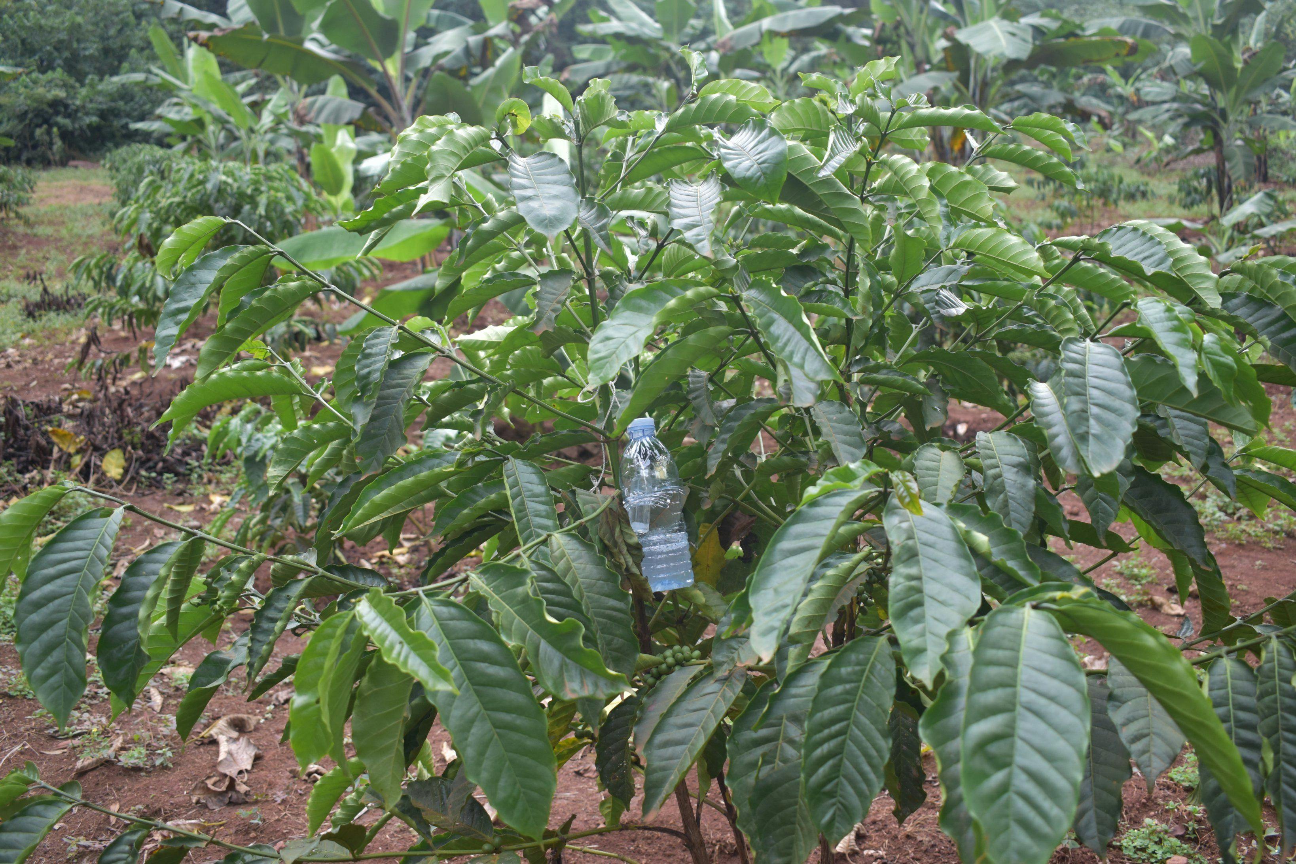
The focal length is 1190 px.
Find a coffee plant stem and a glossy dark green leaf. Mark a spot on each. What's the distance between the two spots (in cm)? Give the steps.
Coffee plant stem: at (420, 336), depth ≈ 130.0 cm
Glossy dark green leaf: at (491, 715), depth ≈ 101.8 cm
Difference across the image ≈ 36.6 cm
Depth difference = 130.0 − 101.8 = 28.2 cm
Total distance = √(difference across the image² + depth difference²) = √(36.6² + 28.2²) = 46.2 cm
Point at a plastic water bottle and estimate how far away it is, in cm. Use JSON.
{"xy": [656, 508], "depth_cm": 144.5}
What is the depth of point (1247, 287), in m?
1.259
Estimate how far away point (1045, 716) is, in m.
0.859
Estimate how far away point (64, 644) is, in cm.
110.8
